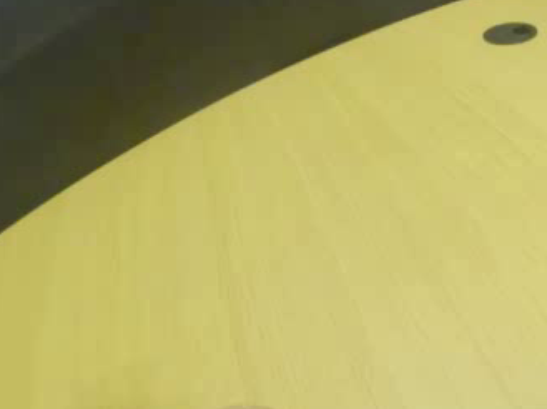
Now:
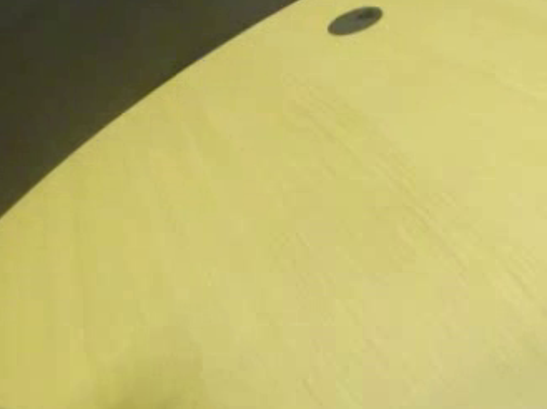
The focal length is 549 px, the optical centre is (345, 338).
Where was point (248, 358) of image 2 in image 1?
[384, 313]
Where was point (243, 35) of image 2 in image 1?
[391, 27]
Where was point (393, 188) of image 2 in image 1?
[542, 183]
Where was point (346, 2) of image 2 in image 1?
[496, 13]
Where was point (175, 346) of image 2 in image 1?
[305, 294]
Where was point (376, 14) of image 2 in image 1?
[526, 28]
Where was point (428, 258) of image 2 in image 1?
out of view
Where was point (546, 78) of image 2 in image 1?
out of view
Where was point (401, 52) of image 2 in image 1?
out of view
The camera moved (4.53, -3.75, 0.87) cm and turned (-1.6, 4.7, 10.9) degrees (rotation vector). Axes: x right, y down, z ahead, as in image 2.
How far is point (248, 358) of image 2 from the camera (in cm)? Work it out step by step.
Same point in image 1: (384, 313)
Lens distortion: small
Corrected for the turn = (384, 313) rotated by (1.6, -4.7, -10.9) degrees = (332, 295)
Disparity in x = 332 - 248 = 84 px
Pixels from centre = 332 - 345 = -13 px
Depth = (focal length × move right - pixels from centre × move ahead) / disparity = (549 × 4.53 - (-13) × 0.87) / 84 = (2486.97 - (-11.31)) / 84 = 2498.28 / 84 = 29.7 cm
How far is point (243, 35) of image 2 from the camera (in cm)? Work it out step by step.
Same point in image 1: (391, 27)
Lens distortion: too large to triangulate
Estimated depth ≈ 52.9 cm
